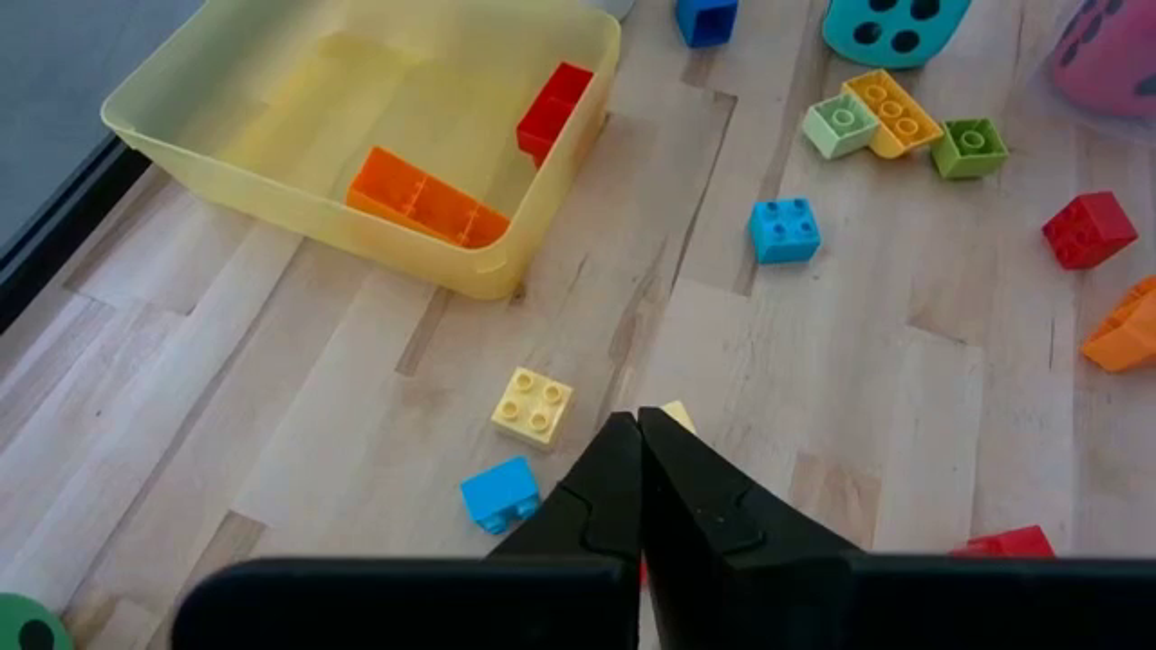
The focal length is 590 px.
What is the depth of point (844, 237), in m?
0.358
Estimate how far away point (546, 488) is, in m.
0.297
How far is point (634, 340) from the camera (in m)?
0.331
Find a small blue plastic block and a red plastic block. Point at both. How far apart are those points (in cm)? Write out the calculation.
Small blue plastic block: pixel (499, 493), depth ≈ 26.4 cm
Red plastic block: pixel (1090, 232), depth ≈ 32.4 cm
Difference across the image ≈ 34.6 cm
Depth difference = 32.4 - 26.4 = 6.0 cm
Total distance = √(difference across the image² + depth difference²) = √(34.6² + 6.0²) = 35.1 cm
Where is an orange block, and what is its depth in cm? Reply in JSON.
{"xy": [1122, 343], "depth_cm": 30.3}
